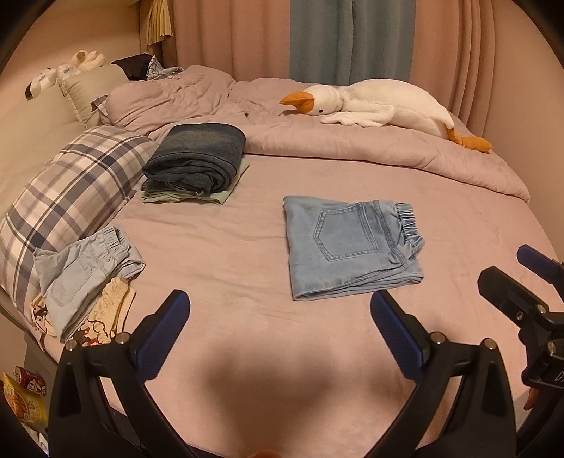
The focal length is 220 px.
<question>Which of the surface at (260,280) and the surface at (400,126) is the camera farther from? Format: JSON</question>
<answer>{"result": "surface at (400,126)"}</answer>
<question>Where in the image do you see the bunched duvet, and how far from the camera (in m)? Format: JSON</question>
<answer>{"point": [353, 148], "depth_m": 0.53}</answer>
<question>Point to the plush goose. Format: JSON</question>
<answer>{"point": [381, 105]}</answer>
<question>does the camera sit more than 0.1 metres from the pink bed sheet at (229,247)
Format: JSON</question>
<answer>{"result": true}</answer>
